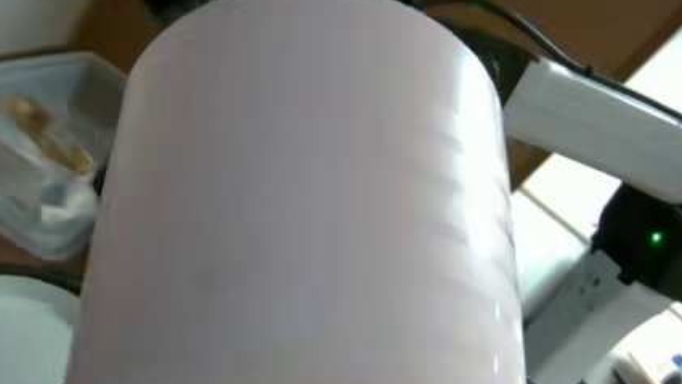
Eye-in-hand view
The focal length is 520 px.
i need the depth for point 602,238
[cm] 48.0
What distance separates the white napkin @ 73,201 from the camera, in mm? 534
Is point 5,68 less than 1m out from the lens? yes
